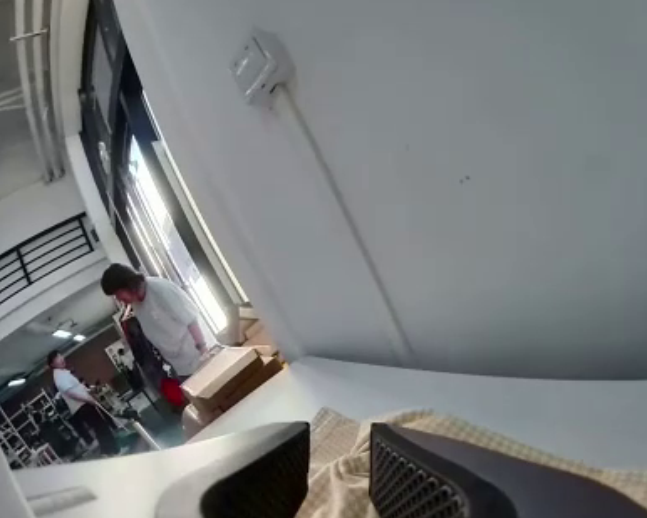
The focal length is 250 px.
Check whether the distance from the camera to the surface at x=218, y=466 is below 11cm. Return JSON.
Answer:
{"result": true}
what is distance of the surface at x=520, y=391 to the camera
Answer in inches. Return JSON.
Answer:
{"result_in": 7.4}
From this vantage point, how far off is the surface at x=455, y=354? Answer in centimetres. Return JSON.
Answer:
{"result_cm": 32.4}
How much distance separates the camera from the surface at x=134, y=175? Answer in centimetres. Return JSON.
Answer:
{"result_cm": 198.4}
